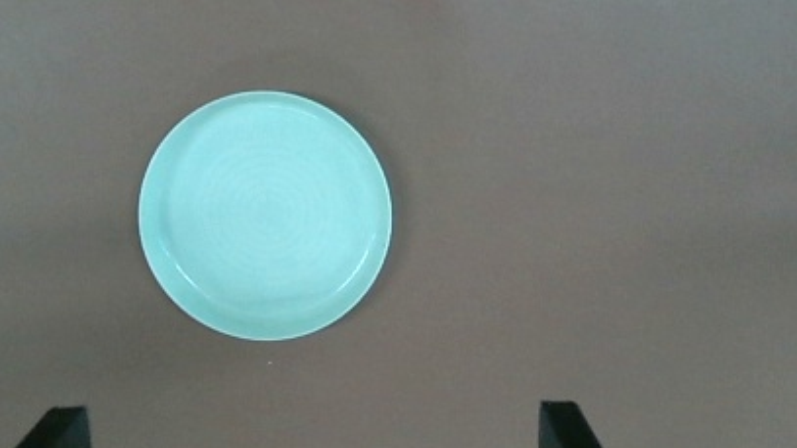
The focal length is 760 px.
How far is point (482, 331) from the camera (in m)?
0.579
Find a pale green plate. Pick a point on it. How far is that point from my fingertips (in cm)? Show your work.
Where the fingertips would meet: pixel (318, 418), depth ≈ 16.4 cm
Pale green plate: pixel (267, 196), depth ≈ 56.6 cm
Ahead = object depth - fingertip depth = 56.6 - 16.4 = 40.2 cm
Right of the fingertips ≈ -6.3 cm
Down from the fingertips ≈ -1.4 cm
Straight-line distance = √(ahead² + right² + down²) = √(40.2² + (-6.3)² + (-1.4)²) = 40.7 cm
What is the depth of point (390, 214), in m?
0.560
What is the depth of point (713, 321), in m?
0.577
